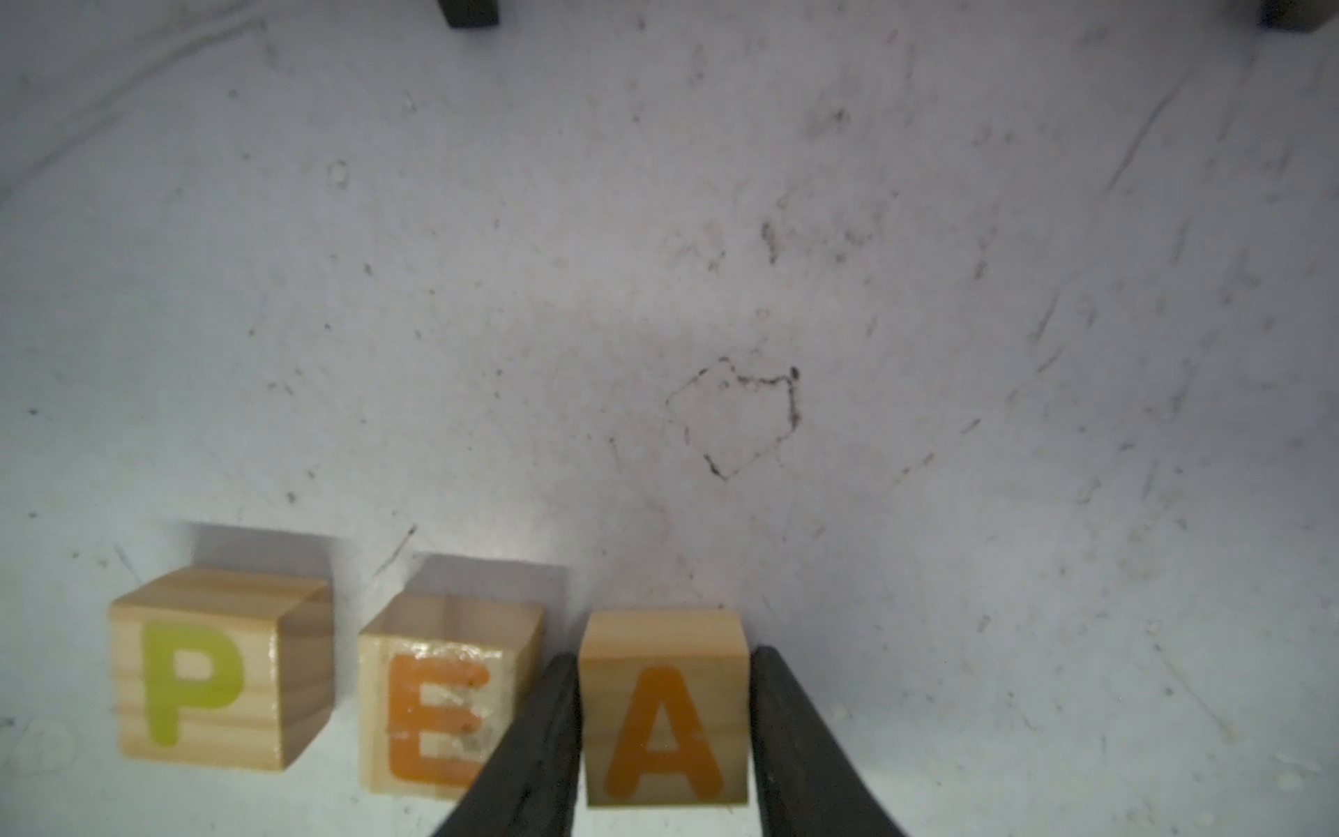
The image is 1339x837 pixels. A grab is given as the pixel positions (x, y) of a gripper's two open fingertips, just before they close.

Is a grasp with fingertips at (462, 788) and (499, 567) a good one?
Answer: Yes

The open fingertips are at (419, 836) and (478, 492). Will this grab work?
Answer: Yes

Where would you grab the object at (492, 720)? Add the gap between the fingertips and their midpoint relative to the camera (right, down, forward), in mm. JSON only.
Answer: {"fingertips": [[361, 524], [531, 799]], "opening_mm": 64, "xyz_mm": [-43, 49, 95]}

